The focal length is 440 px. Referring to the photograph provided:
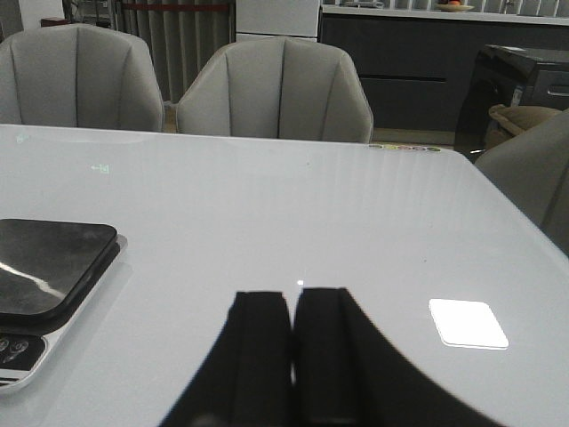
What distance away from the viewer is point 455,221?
59.5 centimetres

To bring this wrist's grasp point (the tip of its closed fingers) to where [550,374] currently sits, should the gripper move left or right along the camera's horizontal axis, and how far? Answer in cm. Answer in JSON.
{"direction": "right", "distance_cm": 21.5}

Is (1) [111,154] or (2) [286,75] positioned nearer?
(1) [111,154]

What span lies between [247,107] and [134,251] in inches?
29.14

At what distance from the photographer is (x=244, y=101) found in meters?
1.150

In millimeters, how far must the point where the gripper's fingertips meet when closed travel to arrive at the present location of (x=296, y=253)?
384

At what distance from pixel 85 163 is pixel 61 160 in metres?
0.043

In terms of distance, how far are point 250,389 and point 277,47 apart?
1.184m

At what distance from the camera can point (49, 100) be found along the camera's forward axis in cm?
115.1

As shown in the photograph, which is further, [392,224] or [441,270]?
[392,224]

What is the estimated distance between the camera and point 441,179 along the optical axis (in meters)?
0.736

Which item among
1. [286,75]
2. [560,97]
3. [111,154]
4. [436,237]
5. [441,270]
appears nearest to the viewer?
[441,270]

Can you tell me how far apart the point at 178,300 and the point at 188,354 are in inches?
2.80

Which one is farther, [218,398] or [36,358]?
[36,358]

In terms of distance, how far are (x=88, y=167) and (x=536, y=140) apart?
748mm

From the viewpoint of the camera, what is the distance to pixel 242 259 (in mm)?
483

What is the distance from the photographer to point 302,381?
0.081 metres

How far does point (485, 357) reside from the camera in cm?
37.0

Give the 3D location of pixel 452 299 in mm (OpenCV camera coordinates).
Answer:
(171, 96, 439)

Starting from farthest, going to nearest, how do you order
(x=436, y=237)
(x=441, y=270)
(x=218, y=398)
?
(x=436, y=237), (x=441, y=270), (x=218, y=398)

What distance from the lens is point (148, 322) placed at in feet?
1.260

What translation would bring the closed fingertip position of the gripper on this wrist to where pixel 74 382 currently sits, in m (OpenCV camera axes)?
(-0.154, 0.099, 0.204)

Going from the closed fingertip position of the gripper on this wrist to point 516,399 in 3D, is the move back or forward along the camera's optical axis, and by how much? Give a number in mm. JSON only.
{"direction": "forward", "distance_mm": 215}

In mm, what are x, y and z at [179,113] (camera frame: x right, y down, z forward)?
(-252, -220, 1078)

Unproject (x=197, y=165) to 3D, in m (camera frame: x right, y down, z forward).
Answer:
(-0.142, -0.064, 0.740)

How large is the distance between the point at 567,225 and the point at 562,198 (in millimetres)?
46

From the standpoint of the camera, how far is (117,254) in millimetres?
439
